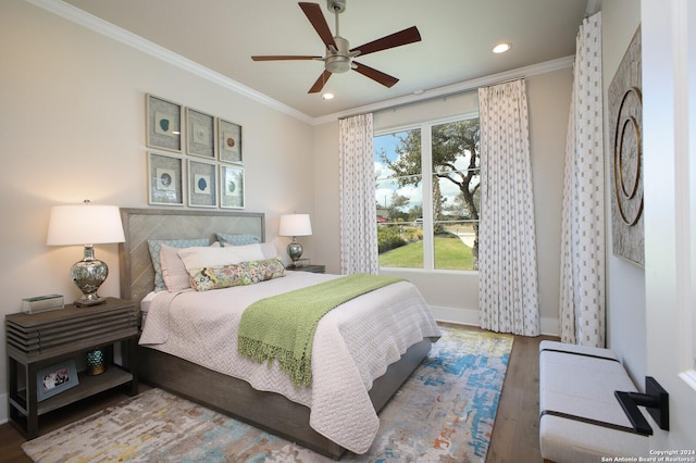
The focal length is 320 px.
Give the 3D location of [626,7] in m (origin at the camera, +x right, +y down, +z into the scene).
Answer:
(1.51, -1.21, 1.74)

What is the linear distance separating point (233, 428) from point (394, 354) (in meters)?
1.13

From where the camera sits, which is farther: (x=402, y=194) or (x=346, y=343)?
(x=402, y=194)

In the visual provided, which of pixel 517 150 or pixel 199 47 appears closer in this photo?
pixel 199 47

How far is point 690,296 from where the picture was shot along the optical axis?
0.52m

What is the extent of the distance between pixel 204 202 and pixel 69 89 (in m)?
1.43

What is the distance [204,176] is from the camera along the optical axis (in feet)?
11.6

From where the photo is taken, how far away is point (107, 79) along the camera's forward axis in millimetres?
2732

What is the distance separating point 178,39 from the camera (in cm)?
295

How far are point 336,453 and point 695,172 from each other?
73.4 inches

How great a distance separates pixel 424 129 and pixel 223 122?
2.57 m

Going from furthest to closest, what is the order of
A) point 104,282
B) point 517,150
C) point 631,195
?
point 517,150, point 104,282, point 631,195

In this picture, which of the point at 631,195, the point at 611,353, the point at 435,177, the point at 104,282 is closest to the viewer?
the point at 631,195

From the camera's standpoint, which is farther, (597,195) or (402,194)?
(402,194)

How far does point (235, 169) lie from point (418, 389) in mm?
3065

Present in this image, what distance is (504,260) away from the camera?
3762 mm

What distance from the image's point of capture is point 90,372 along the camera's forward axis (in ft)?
8.07

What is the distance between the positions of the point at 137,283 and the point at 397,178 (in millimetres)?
3375

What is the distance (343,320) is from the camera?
190 cm

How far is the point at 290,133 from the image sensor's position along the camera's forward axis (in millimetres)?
4762

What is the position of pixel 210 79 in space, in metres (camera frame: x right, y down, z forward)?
(-1.53, -1.68, 3.58)

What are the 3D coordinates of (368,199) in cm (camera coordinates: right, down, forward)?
(29, -46, 464)

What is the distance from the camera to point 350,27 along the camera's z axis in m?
2.80
